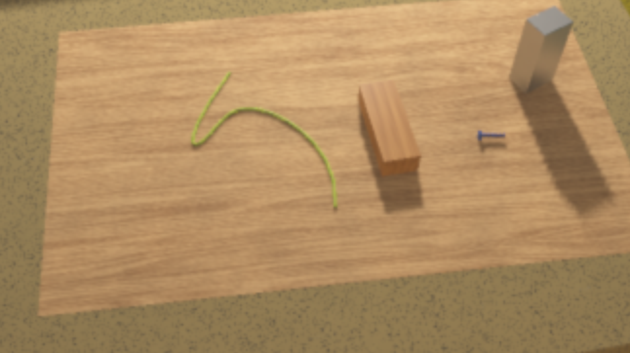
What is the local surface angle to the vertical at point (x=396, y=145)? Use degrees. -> 90
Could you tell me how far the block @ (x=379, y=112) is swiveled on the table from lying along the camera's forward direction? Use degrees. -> 12
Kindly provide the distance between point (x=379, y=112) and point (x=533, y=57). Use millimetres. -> 202
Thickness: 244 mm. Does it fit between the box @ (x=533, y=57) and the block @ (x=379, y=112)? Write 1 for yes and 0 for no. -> 0
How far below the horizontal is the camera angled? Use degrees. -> 53
